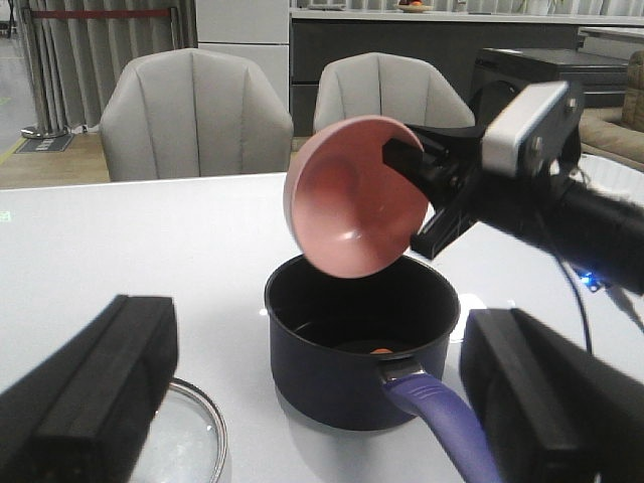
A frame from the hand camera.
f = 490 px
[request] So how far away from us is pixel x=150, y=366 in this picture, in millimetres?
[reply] 91
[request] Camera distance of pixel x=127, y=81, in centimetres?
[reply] 125
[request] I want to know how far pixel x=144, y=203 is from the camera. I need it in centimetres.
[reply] 80
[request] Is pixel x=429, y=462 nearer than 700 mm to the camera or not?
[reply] yes
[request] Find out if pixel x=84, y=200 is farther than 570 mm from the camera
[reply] yes
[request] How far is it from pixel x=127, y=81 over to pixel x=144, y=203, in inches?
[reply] 23
